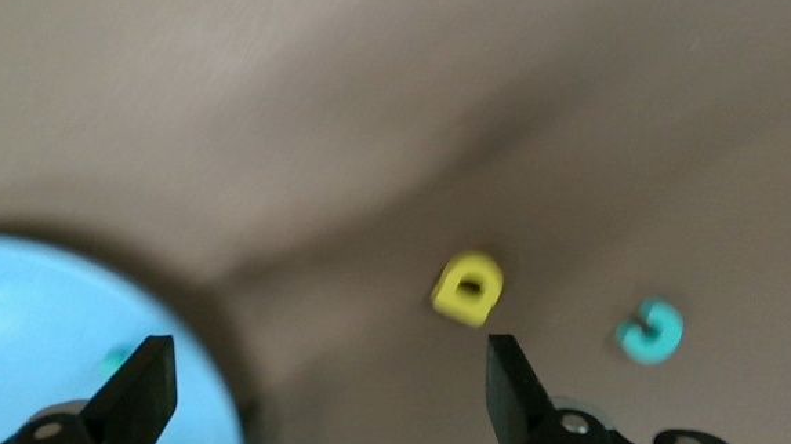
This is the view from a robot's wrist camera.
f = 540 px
Q1. Is the blue plate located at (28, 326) at a distance of less than 30 centimetres from the tips of the gripper fingers? True or false?
A1. true

